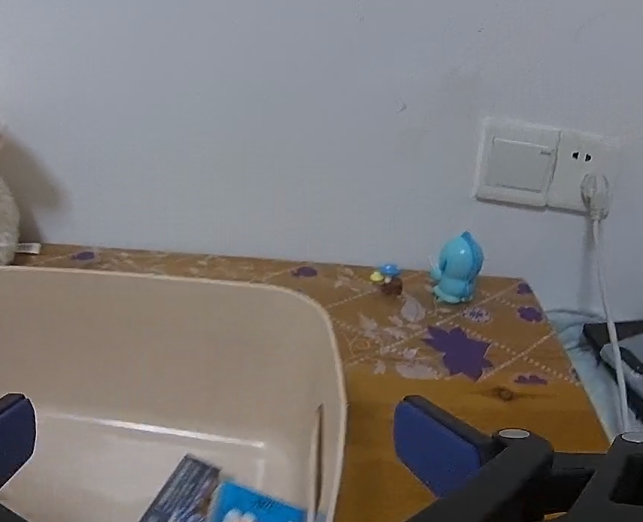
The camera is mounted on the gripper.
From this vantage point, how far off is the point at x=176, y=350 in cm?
34.0 centimetres.
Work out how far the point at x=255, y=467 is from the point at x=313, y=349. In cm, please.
9.7 centimetres.
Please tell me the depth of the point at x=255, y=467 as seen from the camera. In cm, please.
34.2 centimetres.
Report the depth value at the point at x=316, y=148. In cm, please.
57.8 centimetres.
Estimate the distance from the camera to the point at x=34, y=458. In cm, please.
32.2 centimetres.
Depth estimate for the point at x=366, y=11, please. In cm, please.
51.8 centimetres.
